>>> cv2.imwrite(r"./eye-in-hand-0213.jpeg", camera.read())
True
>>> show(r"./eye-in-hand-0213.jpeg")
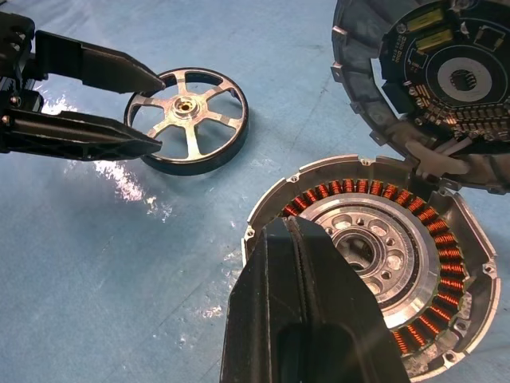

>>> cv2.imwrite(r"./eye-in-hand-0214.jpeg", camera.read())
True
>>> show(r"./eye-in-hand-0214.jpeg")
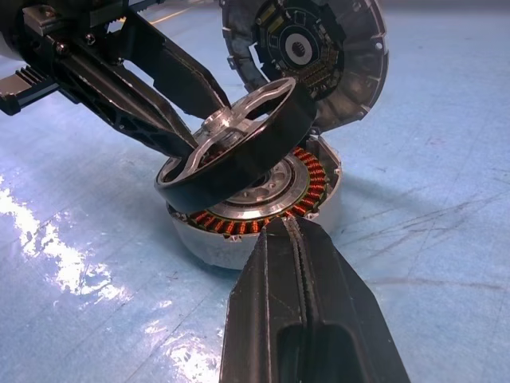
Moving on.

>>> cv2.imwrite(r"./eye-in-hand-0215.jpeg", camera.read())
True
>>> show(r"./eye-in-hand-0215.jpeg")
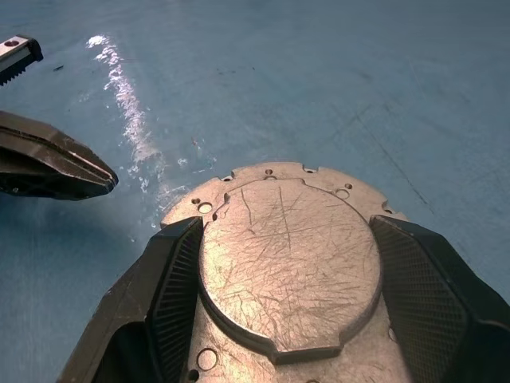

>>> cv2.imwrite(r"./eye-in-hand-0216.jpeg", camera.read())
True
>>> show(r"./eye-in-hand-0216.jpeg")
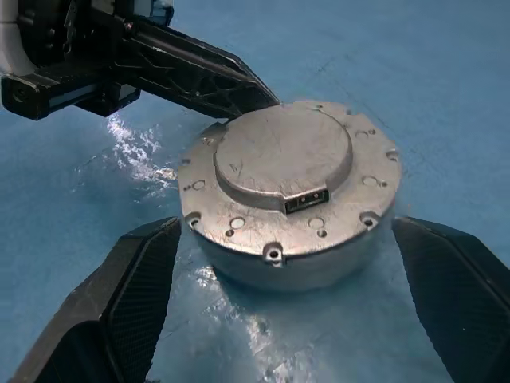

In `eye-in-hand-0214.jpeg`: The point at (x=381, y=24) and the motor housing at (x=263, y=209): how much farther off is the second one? 0.033 meters
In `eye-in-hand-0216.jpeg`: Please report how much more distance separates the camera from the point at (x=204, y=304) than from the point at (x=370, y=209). 0.030 meters
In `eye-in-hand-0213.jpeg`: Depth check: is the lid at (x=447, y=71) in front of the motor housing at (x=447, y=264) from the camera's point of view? yes
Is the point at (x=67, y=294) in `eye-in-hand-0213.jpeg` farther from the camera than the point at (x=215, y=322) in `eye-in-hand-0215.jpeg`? yes
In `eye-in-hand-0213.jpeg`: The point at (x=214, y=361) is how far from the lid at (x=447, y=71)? 0.152 meters
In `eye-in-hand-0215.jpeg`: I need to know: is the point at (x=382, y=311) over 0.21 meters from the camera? no
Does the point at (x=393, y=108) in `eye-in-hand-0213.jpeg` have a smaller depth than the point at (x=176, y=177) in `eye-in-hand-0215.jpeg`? yes
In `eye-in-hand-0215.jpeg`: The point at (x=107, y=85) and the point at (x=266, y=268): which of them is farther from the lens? the point at (x=107, y=85)
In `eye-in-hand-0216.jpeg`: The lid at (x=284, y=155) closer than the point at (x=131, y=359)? no
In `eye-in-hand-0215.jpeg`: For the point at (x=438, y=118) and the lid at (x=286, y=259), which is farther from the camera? the point at (x=438, y=118)
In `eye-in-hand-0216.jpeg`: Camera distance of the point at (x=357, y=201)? 0.112 meters
